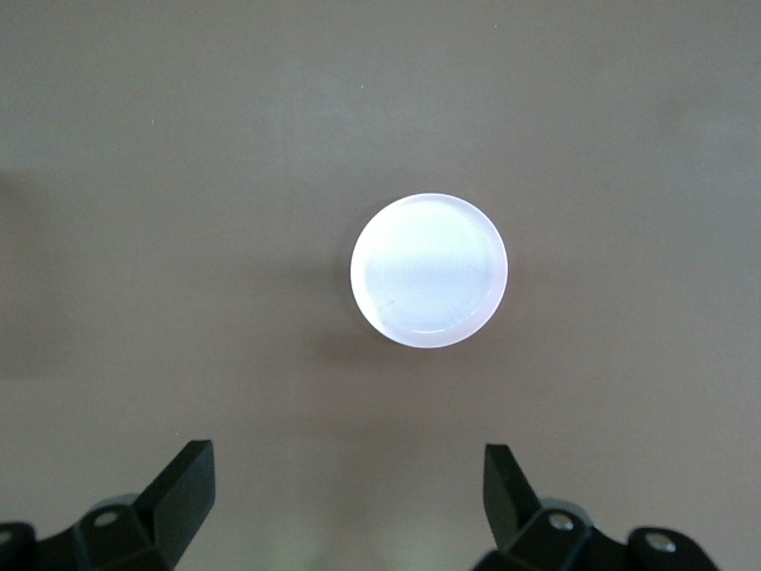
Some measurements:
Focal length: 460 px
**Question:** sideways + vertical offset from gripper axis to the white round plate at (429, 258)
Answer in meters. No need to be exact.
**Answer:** Right by 0.07 meters / up by 0.05 meters

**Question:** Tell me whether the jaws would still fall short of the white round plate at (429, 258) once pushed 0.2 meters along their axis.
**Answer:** Yep

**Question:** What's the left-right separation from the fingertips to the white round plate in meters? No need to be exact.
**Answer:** Right by 0.07 meters

